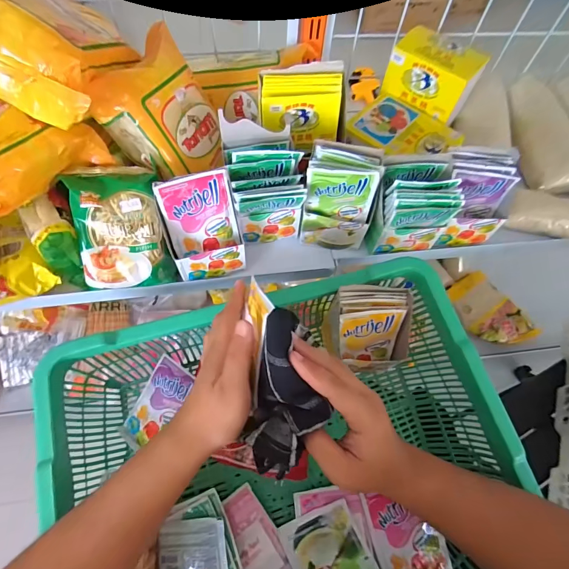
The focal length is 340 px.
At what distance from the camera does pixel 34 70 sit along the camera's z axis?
11.95 inches

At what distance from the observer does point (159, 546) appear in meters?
0.353

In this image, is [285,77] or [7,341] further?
[7,341]

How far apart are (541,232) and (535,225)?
0.017 metres

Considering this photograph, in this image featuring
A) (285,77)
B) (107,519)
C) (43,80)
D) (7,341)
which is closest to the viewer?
(107,519)

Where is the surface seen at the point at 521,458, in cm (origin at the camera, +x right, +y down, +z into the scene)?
(23.5, 17.3, 34.0)

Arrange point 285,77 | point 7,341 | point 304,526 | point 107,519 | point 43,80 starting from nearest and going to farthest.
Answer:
1. point 107,519
2. point 43,80
3. point 304,526
4. point 285,77
5. point 7,341

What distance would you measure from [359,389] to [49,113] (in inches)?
15.12

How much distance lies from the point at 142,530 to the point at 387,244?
385mm

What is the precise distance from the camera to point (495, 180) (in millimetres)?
422

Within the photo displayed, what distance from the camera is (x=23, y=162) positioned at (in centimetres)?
32.8

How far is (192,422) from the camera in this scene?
0.894 ft

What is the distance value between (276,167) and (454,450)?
0.400 m

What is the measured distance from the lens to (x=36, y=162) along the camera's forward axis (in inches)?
13.27

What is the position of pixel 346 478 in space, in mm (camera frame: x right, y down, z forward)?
(48, 150, 265)

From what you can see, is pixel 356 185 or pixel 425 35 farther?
pixel 425 35

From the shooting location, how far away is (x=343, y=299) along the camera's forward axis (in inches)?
15.11

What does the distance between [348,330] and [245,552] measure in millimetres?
256

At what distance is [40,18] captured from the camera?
0.977ft

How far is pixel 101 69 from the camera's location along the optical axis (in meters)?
0.349

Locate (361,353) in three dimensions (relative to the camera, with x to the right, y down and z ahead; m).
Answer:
(0.097, 0.087, 0.431)

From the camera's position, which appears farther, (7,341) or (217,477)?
(7,341)
